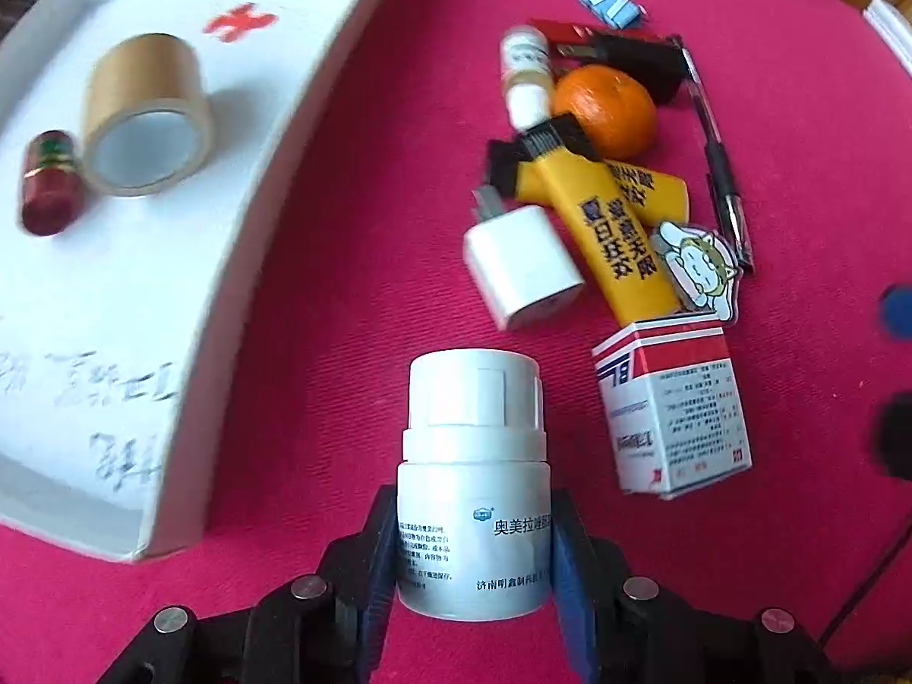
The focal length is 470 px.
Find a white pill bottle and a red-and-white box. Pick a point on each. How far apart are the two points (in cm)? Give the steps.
White pill bottle: pixel (474, 479), depth ≈ 9.2 cm
Red-and-white box: pixel (675, 411), depth ≈ 11.9 cm
Offset in the image plane ≈ 5.6 cm
Depth offset = 11.9 - 9.2 = 2.7 cm
Distance = √(offset in the image plane² + depth offset²) = √(5.6² + 2.7²) = 6.2 cm
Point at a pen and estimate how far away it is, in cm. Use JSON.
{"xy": [721, 175], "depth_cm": 16.4}
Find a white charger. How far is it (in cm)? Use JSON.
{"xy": [523, 266], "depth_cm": 12.8}
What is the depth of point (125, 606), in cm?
11.9
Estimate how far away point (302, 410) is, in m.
0.139
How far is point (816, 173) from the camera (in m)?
0.184
